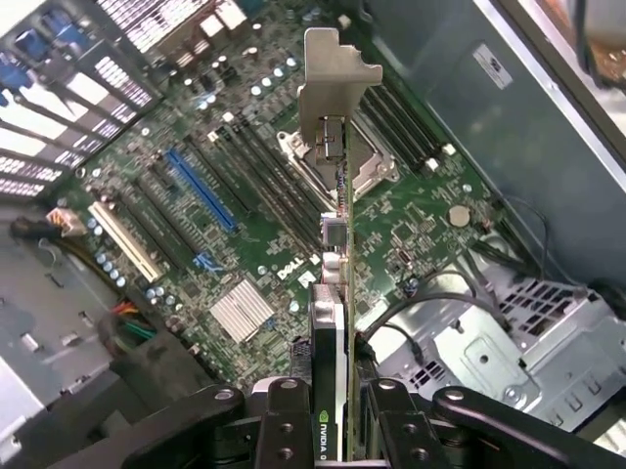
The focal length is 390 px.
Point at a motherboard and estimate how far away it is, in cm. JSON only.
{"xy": [201, 207], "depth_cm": 35.3}
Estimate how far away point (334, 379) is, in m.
0.133
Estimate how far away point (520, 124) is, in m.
0.259
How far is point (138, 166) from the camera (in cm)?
35.1
